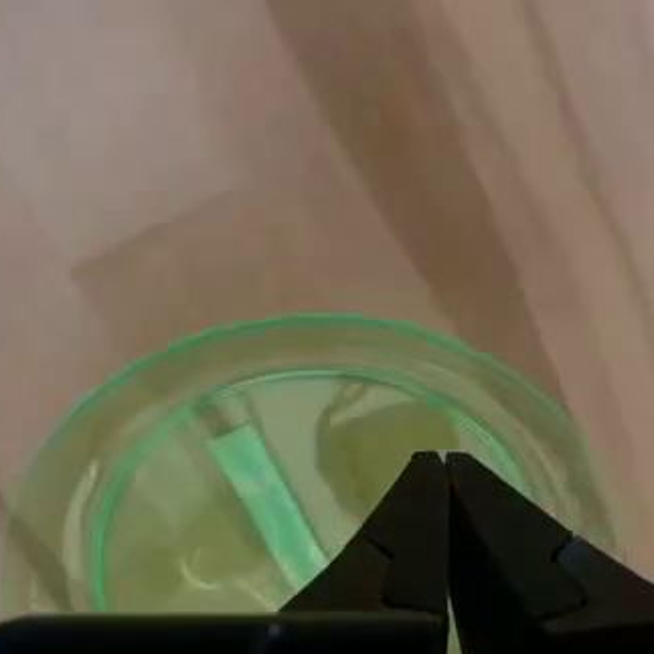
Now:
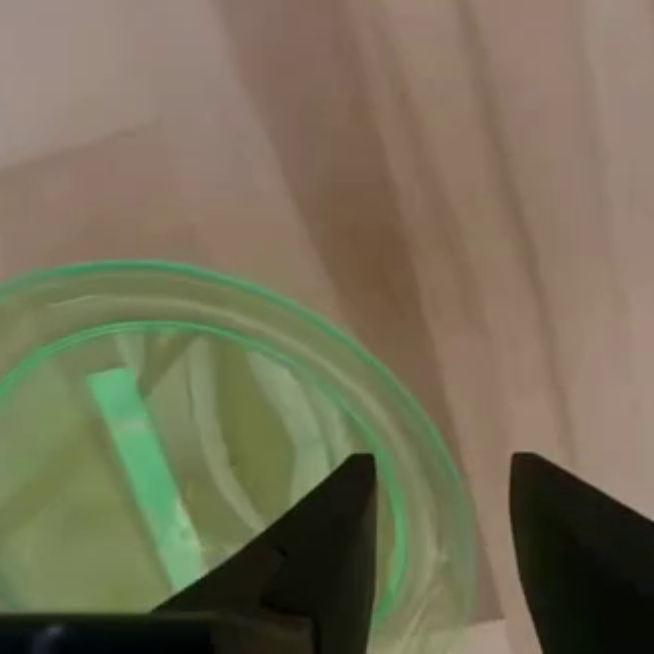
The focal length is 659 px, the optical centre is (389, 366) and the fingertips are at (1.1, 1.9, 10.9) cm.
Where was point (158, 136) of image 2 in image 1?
[255, 190]
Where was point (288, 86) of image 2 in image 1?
[371, 115]
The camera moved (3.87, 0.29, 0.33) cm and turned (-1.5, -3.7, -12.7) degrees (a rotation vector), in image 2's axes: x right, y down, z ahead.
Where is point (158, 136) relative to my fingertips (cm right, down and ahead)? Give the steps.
In image 1: (255, 190)
Lens distortion: small
Without the rotation = (255, 190) rotated by (1.5, 3.7, 12.7) degrees = (341, 153)
Disparity in x = 341 - 158 = 183 px
Pixels from centre = 341 - 389 = -48 px
Depth = (focal length × move right - pixels from centre × move ahead) / disparity = (659 × 3.87 - (-48) × 0.33) / 183 = (2550.33 - (-15.84)) / 183 = 2566.17 / 183 = 14.0 cm
Right of the camera = (x - centre x) × depth / focal length = (158 - 389) × 14.0 / 659 = -4.9 cm
Down from the camera = (y - centre y) × depth / focal length = (136 - 366) × 14.0 / 659 = -4.9 cm
Offset = (right, down, depth) - fingertips = (-4.9, -4.9, 14.0) - (1.1, 1.9, 10.9) = (-6.0, -6.8, 3.1) cm
Is that point where the fingertips would close? no
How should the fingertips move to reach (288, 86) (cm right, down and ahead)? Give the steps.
In image 1: (371, 115)
Lens distortion: small
Without the rotation = (371, 115) rotated by (1.5, 3.7, 12.7) degrees = (472, 101)
Disparity in x = 472 - 288 = 184 px
Pixels from centre = 472 - 389 = 83 px
Depth = (focal length × move right - pixels from centre × move ahead) / disparity = (659 × 3.87 - 83 × 0.33) / 184 = (2550.33 - 27.39) / 184 = 2522.94 / 184 = 13.7 cm
Right of the camera = (x - centre x) × depth / focal length = (288 - 389) × 13.7 / 659 = -2.1 cm
Down from the camera = (y - centre y) × depth / focal length = (86 - 366) × 13.7 / 659 = -5.8 cm
Offset = (right, down, depth) - fingertips = (-2.1, -5.8, 13.7) - (1.1, 1.9, 10.9) = (-3.2, -7.7, 2.8) cm
Is that point where the fingertips would close? no
